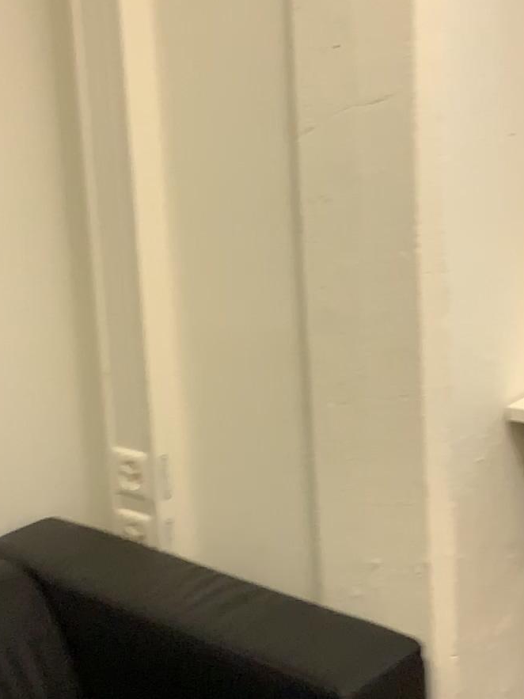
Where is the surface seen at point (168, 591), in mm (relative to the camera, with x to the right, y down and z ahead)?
(-146, 378, 1997)

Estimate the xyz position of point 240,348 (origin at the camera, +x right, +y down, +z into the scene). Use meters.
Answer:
(-0.04, 0.00, 2.15)

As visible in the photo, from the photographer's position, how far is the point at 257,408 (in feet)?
7.07

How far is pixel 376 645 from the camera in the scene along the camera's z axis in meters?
1.80

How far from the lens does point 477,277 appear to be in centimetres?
186

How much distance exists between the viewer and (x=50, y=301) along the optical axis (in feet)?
7.56

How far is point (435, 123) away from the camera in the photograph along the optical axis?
5.84 ft

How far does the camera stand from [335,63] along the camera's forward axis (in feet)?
6.14

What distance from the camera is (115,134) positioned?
2122mm

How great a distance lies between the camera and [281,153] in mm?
2003

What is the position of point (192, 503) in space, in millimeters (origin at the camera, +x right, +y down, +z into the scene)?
(-126, 277, 2300)

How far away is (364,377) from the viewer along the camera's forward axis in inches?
76.6
